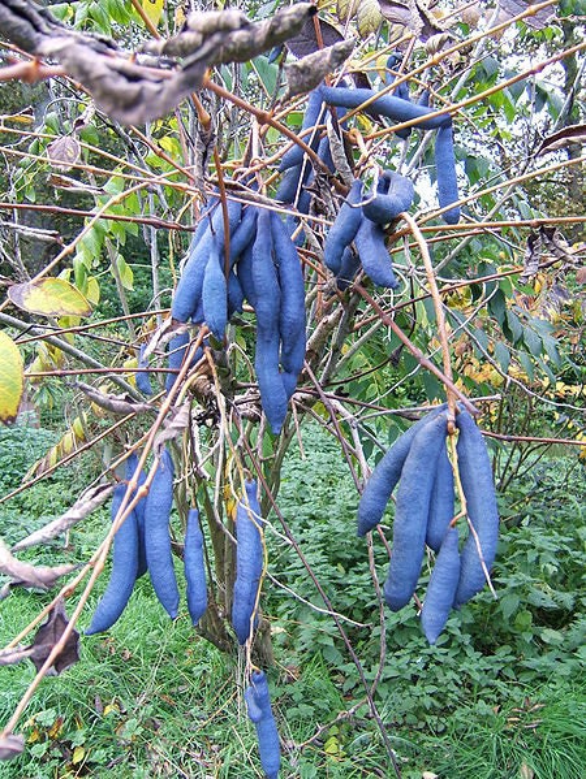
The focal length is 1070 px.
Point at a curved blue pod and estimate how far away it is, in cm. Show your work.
Location: (267, 324)
Edges: (262, 212), (275, 433)
Apparent size = √((275 - 262)² + (433 - 212)²) = 221 px
Actual size ≈ 10.9 cm
Distance from the camera = focal length · actual size / apparent size = 1070 · 10.9 / 221 = 52.8 cm
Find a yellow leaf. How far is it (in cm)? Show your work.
Location: (50, 298)
Edges: (8, 291), (90, 306)
Apparent size = √((90 - 8)² + (306 - 291)²) = 83 px
Actual size ≈ 4.1 cm
Distance from the camera = focal length · actual size / apparent size = 1070 · 4.1 / 83 = 52.9 cm
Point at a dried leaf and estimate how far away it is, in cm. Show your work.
Location: (232, 35)
Edges: (146, 50), (315, 12)
Apparent size = √((315 - 146)² + (50 - 12)²) = 173 px
Actual size ≈ 5.5 cm
Distance from the camera = focal length · actual size / apparent size = 1070 · 5.5 / 173 = 34.0 cm
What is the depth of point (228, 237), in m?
0.50
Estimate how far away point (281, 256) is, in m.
0.52
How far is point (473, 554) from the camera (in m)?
0.45
